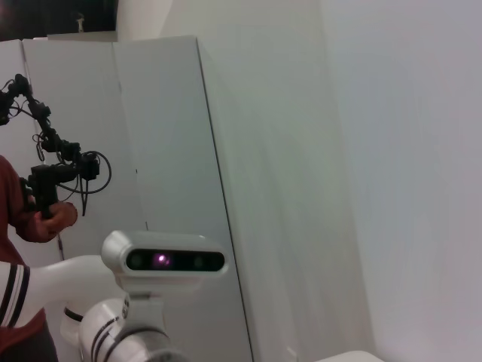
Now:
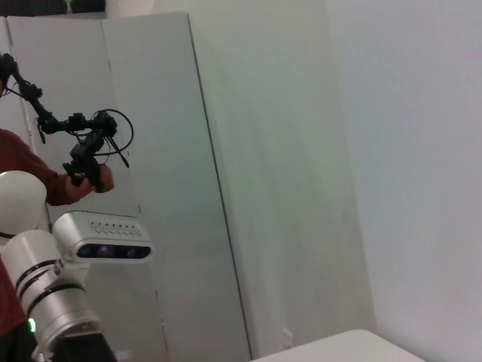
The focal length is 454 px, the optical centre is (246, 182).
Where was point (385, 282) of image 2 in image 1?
[382, 304]
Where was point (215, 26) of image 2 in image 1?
[222, 51]
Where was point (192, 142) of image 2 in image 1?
[198, 161]
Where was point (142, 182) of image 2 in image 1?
[149, 200]
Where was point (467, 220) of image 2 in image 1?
[456, 248]
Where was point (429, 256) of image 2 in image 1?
[422, 281]
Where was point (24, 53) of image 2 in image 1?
[38, 75]
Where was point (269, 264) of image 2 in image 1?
[272, 282]
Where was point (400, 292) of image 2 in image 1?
[396, 315]
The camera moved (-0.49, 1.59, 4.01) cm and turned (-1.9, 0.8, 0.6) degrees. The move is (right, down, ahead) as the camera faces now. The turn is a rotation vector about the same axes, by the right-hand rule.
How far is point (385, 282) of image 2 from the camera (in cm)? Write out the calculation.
Match in image 1: (382, 304)
Lens distortion: small
With the camera's turn undone = (382, 304) rotated by (1.9, -0.8, -0.6) degrees = (375, 286)
Parallax in x = 375 - 385 = -10 px
Pixels from centre = 375 - 246 = 129 px
Depth = (focal length * move right - pixels from centre * move ahead) / parallax = (454 * (-0.49) - 129 * 4.01) / (-10) = (-222.46 - 517.29) / (-10) = -739.75 / (-10) = 74.0 cm
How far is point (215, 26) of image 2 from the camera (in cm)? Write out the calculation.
Match in image 1: (222, 51)
Lens distortion: small
With the camera's turn undone = (222, 51) rotated by (1.9, -0.8, -0.6) degrees = (214, 35)
Parallax in y = 35 - 26 = 9 px, too small to triangulate
Depth by eye: about 176.9 cm
